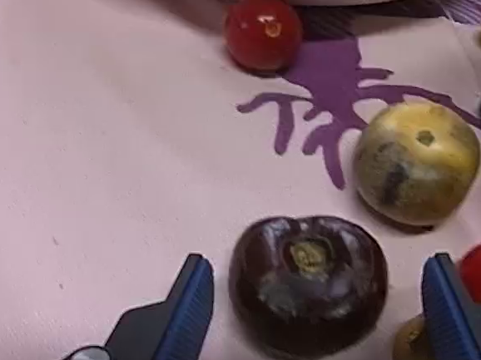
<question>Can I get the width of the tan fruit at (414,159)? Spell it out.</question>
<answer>Four centimetres.</answer>
